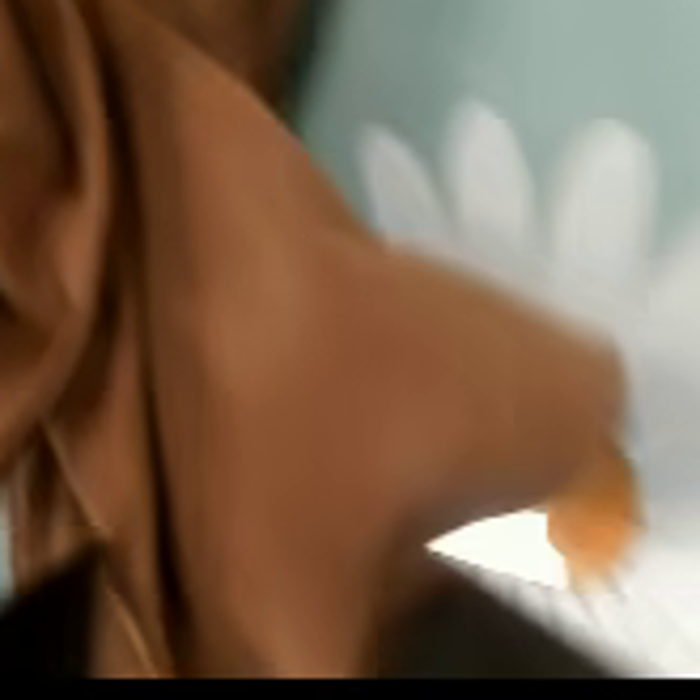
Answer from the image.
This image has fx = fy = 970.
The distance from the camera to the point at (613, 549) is 164 mm.
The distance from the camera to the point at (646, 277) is 145 mm.
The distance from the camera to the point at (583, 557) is 167 mm.
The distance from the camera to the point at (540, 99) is 147 mm.
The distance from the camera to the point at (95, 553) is 175 mm.
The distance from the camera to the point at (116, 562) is 172 mm.
